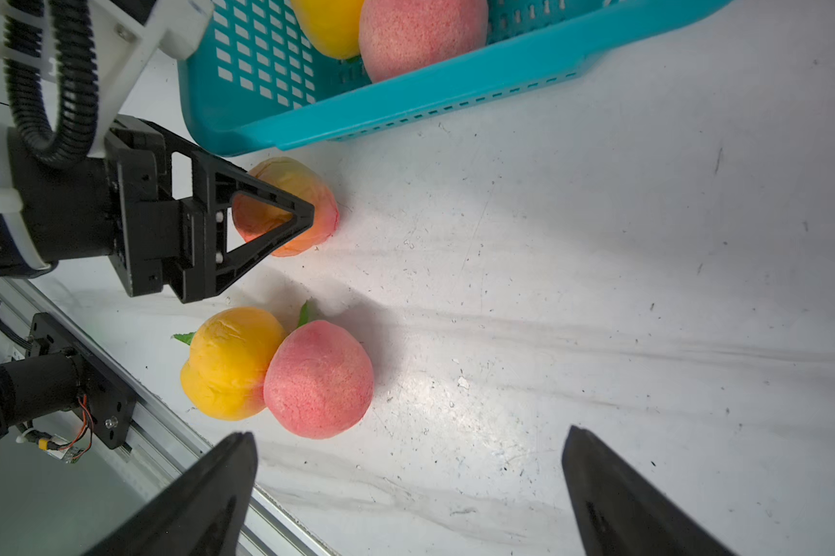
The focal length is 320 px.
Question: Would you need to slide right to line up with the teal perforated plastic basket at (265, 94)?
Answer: No

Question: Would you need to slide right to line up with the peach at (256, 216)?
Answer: No

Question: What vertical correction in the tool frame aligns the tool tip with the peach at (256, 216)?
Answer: 0.8in up

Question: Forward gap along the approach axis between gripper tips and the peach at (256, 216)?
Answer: 5.4in

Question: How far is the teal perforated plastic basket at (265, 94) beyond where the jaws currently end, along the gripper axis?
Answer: 7.2in

